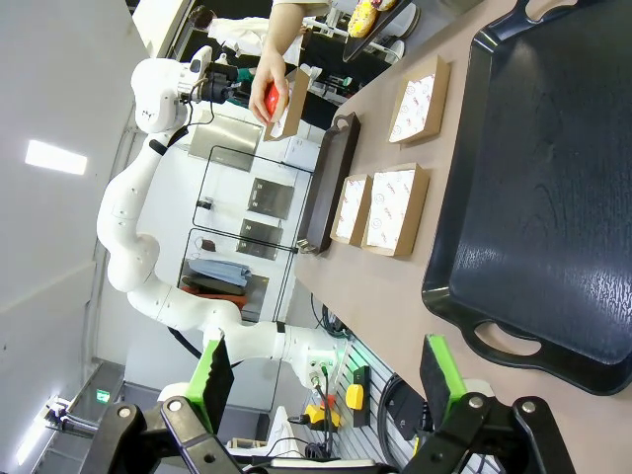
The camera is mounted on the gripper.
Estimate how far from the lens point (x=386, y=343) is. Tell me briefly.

Roughly 51.4 cm.

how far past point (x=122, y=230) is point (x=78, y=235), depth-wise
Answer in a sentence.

The gap is 212.7 cm.

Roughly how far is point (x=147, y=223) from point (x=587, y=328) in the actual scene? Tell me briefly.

About 420.9 cm, straight-line.

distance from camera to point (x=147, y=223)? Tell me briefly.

Looks like 379.6 cm.

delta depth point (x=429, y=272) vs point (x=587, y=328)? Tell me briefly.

19.1 cm, approximately.

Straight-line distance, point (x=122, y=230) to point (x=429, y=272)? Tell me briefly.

About 69.0 cm apart.

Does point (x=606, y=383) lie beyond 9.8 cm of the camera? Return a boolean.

True

